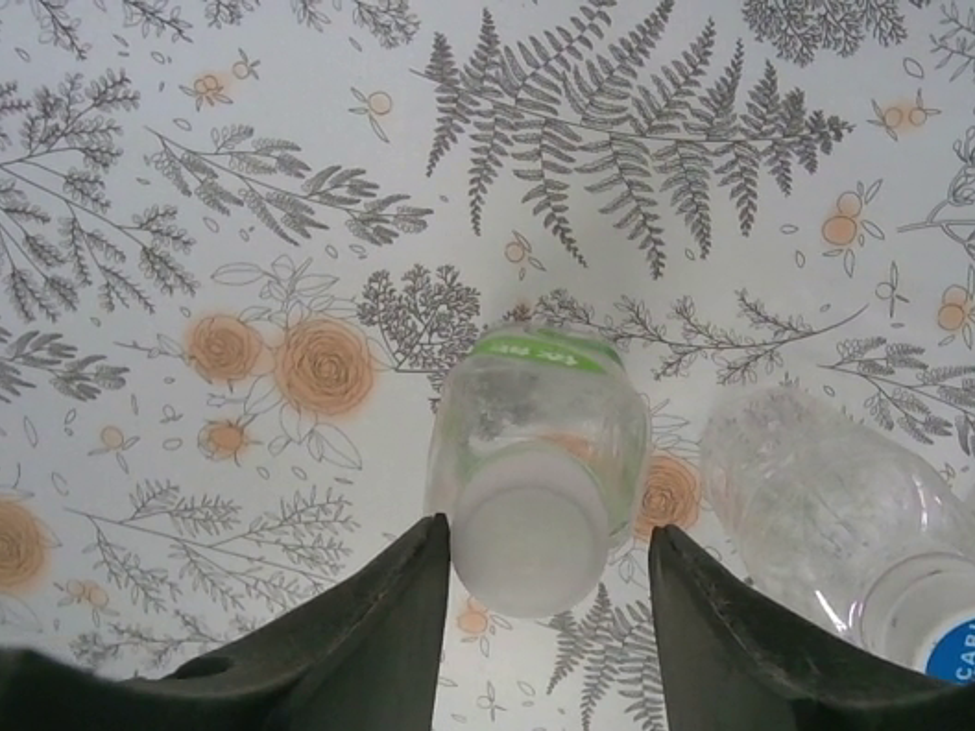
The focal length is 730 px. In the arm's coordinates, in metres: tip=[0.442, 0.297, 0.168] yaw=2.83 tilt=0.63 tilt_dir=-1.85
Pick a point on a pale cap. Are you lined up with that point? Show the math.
Pale cap: at (532, 539)
Going straight down, the gripper lands at: (549, 533)
Gap right in the picture: about -0.002 m
Gap up in the picture: about 0.004 m
Picture right, in the arm's axes = (cos(yaw), sin(yaw)) = (cos(2.83), sin(2.83)) = (-0.952, 0.307)
Picture up, in the arm's axes = (-sin(yaw), cos(yaw)) = (-0.307, -0.952)
Move = gap right * picture right + gap up * picture up = -0.002 * (-0.952, 0.307) + 0.004 * (-0.307, -0.952) = (0.001, -0.004) m
Goal = tip + move = (0.442, 0.297) + (0.001, -0.004) = (0.443, 0.293) m
Length of the move = sqrt(0.001^2 + (-0.004)^2) = 0.004 m
Lined up (within 0.02 m)? 0.004 < 0.02, so yes
